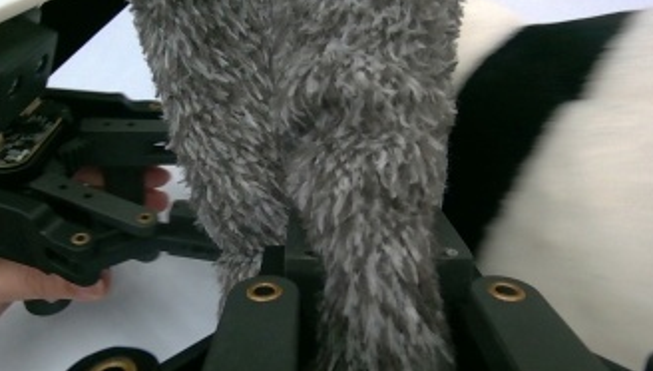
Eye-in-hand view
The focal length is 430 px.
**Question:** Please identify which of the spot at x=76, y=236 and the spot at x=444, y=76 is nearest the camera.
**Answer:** The spot at x=444, y=76, by the look of it.

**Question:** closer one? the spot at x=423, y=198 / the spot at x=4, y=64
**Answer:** The spot at x=423, y=198 is in front.

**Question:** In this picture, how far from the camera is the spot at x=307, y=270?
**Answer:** Around 7.7 centimetres.

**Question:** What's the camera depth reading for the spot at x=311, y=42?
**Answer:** 8.3 centimetres or so.

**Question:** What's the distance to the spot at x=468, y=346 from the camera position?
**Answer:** I'd estimate 7.1 centimetres.

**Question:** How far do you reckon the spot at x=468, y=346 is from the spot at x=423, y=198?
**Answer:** My estimate is 2.6 centimetres.

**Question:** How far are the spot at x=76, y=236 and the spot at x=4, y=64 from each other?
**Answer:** Looks like 6.4 centimetres.

